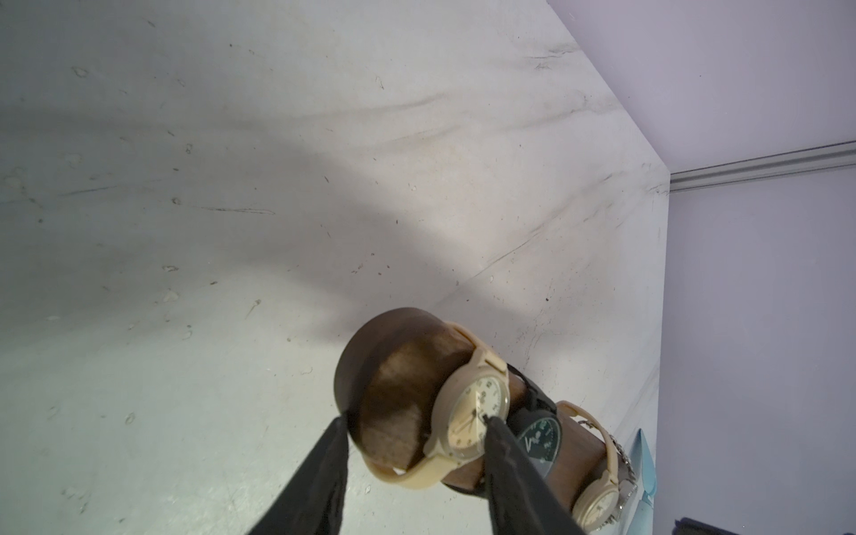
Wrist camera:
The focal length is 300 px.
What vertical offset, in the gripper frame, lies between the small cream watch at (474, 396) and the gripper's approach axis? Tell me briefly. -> Nudge it 1.2 centimeters up.
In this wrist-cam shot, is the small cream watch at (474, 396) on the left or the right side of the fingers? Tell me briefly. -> right
